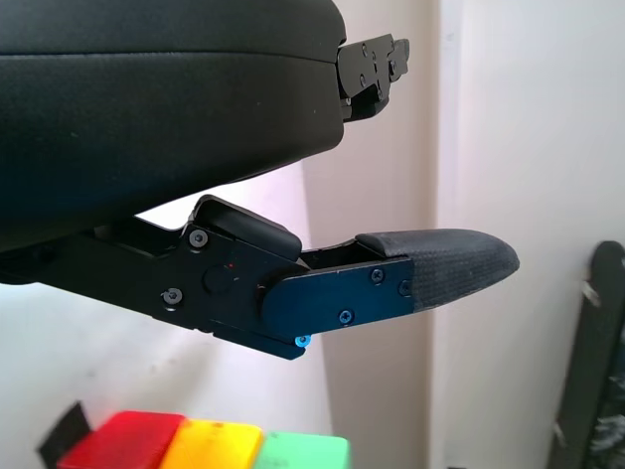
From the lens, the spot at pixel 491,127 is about 0.530m away.
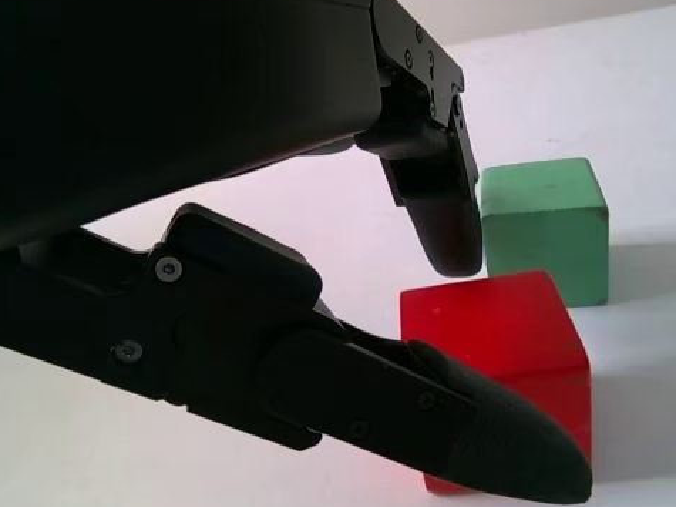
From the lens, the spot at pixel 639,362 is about 0.198m away.
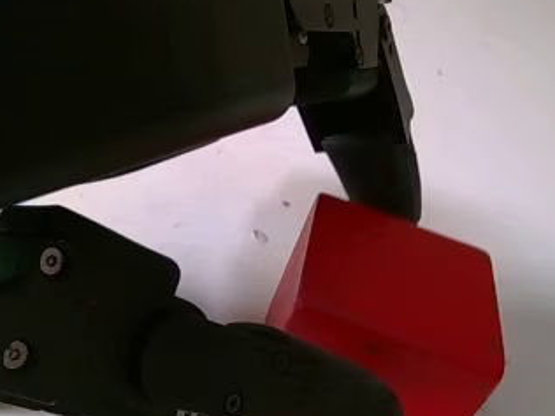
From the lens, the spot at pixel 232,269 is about 0.192m away.
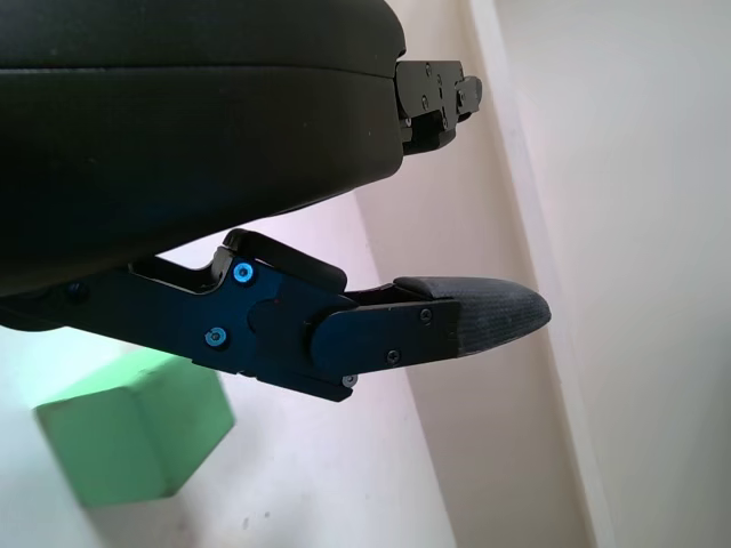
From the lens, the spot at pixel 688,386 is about 0.597m away.
